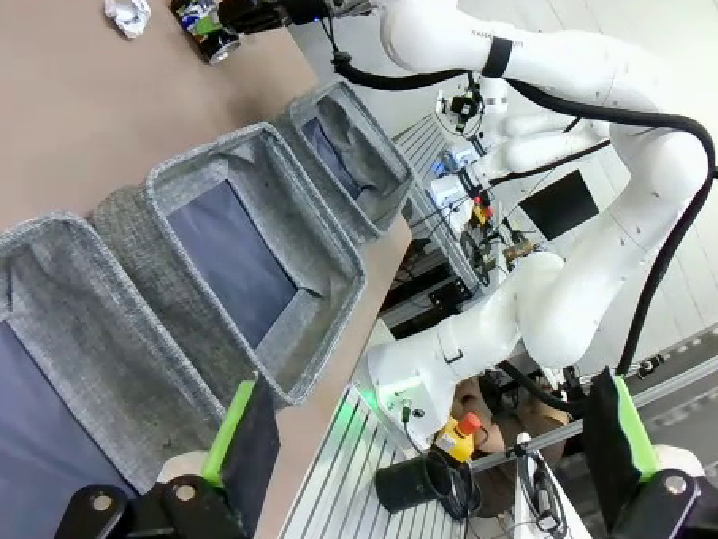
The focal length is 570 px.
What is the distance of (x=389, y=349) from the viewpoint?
1047mm

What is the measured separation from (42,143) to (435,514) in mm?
915

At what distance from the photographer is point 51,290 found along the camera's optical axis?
0.353 m

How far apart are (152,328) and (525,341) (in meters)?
0.661

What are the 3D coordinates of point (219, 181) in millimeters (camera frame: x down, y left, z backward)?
(-98, 158, -631)

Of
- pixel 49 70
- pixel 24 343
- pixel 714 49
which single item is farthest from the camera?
pixel 714 49

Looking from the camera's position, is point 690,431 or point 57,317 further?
point 690,431

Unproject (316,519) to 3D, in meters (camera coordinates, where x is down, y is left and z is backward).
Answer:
(0.345, 0.063, -0.745)

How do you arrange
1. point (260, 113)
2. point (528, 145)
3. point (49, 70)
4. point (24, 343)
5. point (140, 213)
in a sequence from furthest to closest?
point (528, 145), point (260, 113), point (49, 70), point (140, 213), point (24, 343)

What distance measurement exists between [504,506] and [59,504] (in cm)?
110.2

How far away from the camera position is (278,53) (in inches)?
38.25

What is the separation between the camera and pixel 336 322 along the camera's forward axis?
591 millimetres

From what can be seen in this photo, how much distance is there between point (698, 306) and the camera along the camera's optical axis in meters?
3.506

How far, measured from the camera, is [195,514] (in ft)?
0.320

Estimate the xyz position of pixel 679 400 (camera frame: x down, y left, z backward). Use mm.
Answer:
(884, -2078, -3297)

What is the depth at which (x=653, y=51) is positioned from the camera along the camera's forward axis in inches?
117.82

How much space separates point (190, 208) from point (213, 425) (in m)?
0.271

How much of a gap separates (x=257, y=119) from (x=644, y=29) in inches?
122.49

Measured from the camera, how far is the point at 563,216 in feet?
9.238

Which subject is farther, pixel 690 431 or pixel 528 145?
pixel 690 431

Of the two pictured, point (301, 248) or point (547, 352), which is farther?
point (547, 352)

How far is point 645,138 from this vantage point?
67.1 centimetres

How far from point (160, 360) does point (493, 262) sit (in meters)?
2.113
